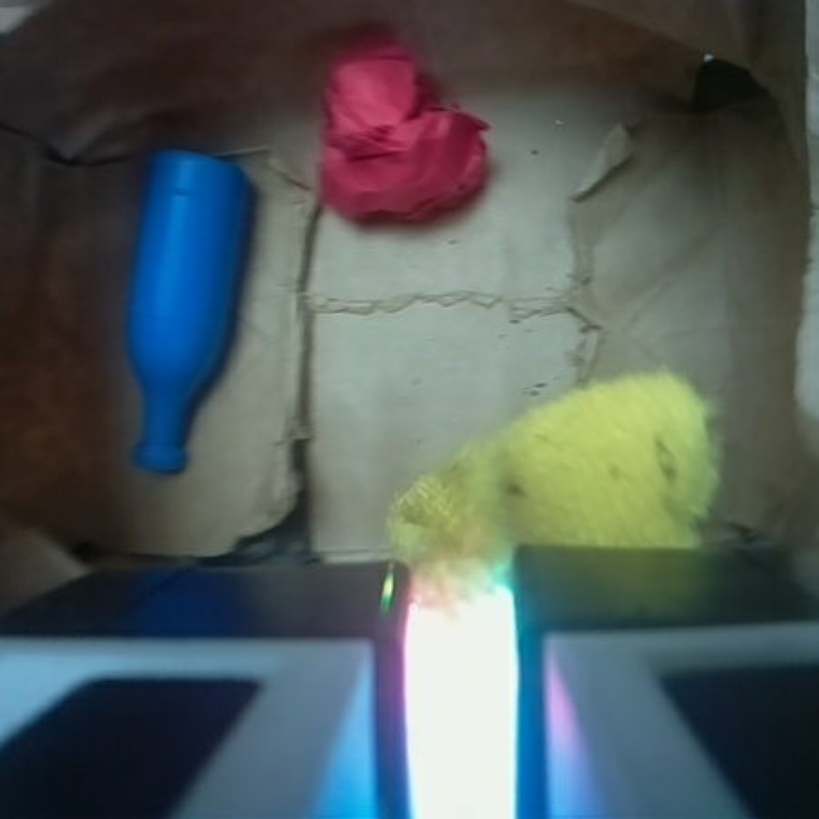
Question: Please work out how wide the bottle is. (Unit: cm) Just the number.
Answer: 3.6

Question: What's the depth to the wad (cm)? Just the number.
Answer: 17.5

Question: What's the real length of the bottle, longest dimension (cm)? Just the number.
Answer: 11.5

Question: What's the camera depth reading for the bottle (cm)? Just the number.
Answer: 20.8

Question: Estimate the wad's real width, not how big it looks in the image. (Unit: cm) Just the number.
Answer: 5.1

